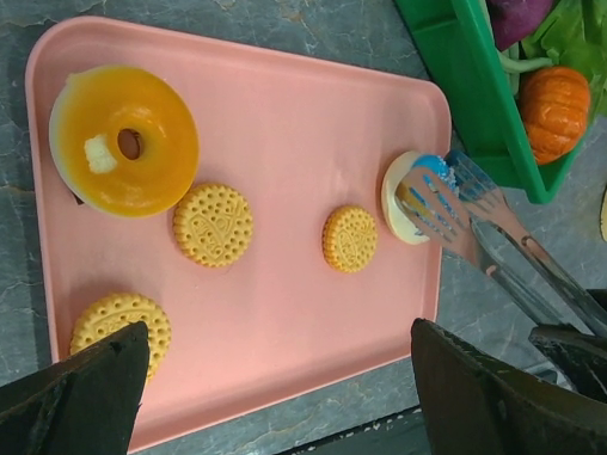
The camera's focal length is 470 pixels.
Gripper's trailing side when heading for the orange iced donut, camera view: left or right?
Right.

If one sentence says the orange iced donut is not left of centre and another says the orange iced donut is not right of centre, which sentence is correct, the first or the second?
The second.

